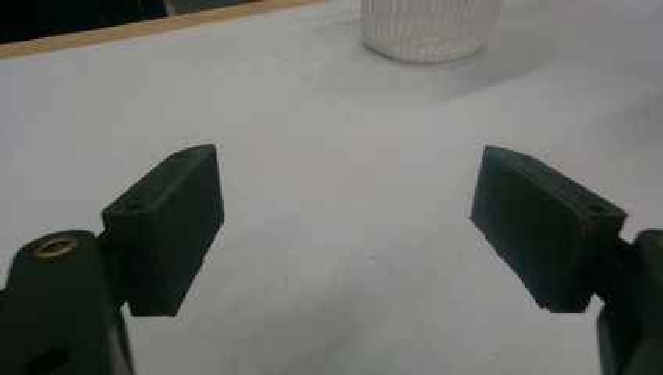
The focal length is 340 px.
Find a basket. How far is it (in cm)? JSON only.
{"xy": [430, 27], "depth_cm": 27.4}
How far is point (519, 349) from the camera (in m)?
0.130
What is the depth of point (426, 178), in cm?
19.6
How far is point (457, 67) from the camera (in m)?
0.298
